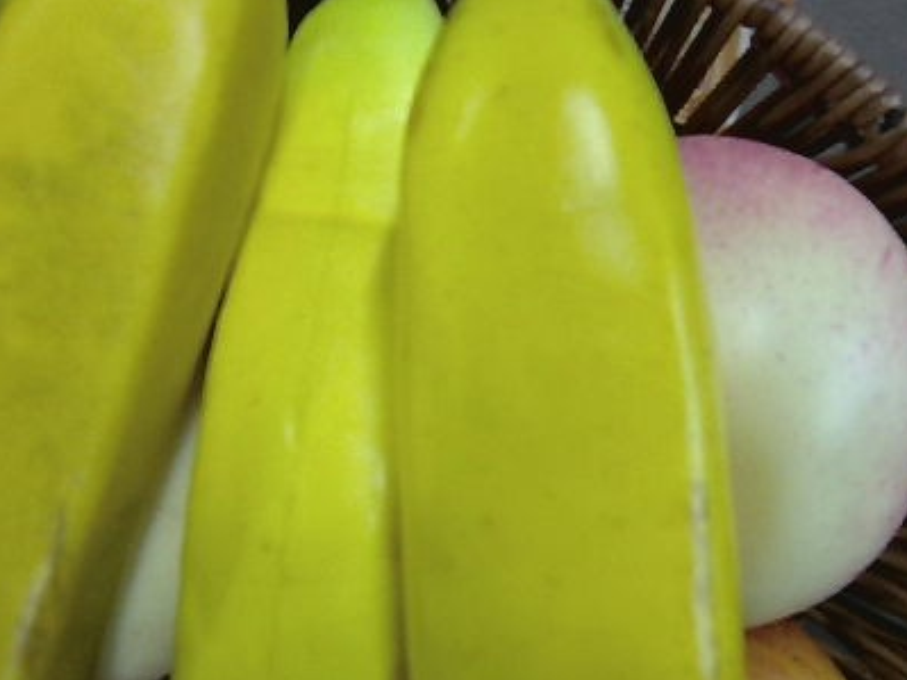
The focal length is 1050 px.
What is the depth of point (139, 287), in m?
0.130
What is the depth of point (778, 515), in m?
0.151
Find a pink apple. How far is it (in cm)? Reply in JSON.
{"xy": [814, 283], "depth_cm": 15.1}
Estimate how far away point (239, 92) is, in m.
0.138
